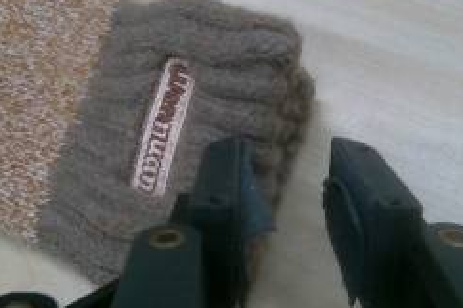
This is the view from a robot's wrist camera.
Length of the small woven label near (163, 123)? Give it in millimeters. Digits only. 41
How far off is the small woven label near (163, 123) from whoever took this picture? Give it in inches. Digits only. 4.6
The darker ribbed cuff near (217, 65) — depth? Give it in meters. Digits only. 0.116
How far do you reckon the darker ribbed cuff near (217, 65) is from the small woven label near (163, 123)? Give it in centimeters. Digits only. 2.2
